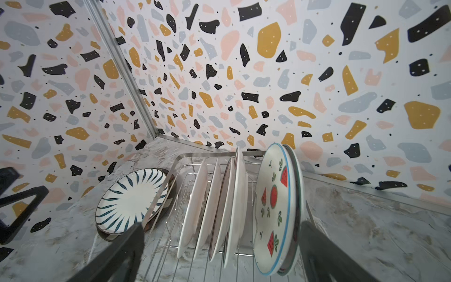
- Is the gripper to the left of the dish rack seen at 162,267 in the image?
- nope
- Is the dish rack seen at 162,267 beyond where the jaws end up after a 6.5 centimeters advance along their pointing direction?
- yep
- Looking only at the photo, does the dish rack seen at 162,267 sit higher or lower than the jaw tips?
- lower
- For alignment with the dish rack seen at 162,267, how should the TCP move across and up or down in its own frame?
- left 12.6 centimeters, down 29.3 centimeters
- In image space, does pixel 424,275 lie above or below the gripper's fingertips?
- below
